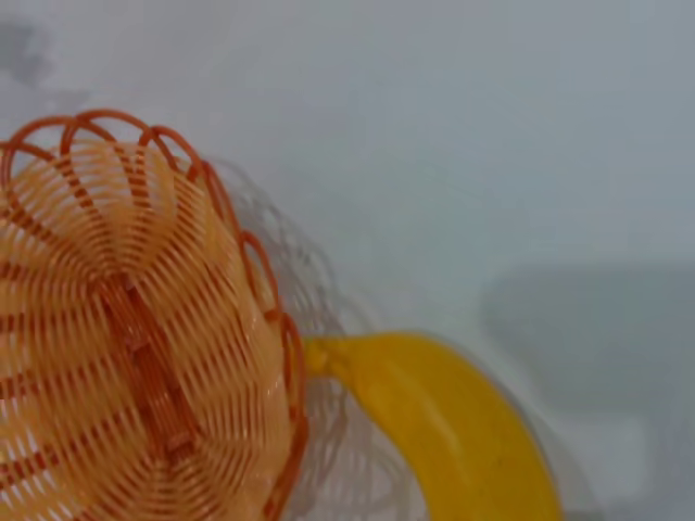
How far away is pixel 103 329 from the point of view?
25.9 cm

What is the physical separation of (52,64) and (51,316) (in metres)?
0.14

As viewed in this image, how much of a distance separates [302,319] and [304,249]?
0.099 feet

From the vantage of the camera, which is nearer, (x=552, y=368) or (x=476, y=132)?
(x=552, y=368)

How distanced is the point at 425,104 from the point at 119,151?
0.13 meters

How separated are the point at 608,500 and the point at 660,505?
1.5 cm

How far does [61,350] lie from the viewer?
0.837 ft

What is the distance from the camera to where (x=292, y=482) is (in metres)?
0.23

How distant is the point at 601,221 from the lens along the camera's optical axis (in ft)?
0.81

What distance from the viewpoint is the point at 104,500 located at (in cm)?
22.9

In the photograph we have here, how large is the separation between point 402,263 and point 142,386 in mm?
108

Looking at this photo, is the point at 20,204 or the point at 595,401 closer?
the point at 595,401

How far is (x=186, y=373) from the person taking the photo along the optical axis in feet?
0.81

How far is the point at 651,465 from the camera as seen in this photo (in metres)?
0.21

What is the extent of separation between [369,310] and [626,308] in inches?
3.57

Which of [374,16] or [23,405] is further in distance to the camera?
[374,16]

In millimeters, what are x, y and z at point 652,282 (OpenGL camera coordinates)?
(105, -7, -234)

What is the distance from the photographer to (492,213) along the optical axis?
0.841 ft

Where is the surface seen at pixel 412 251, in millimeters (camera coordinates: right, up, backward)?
(22, 4, -256)

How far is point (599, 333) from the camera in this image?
23.0 cm

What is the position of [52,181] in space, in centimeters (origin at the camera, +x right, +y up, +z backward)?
(-12.2, 3.2, -26.8)
